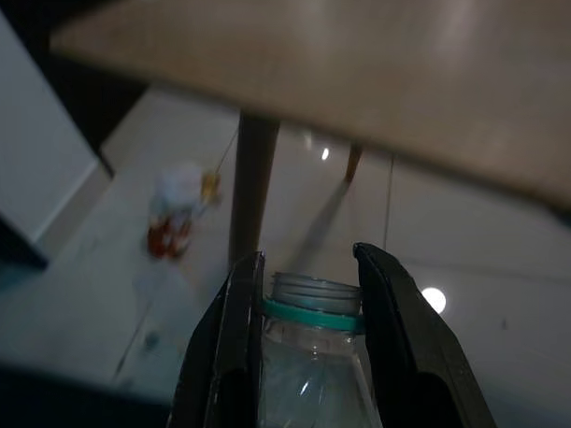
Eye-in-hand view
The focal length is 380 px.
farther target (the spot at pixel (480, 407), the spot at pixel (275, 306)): spot at pixel (275, 306)
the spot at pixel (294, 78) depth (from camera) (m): 0.227
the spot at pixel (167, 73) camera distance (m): 0.242
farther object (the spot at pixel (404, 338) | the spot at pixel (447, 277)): spot at pixel (447, 277)
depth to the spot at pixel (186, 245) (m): 1.094
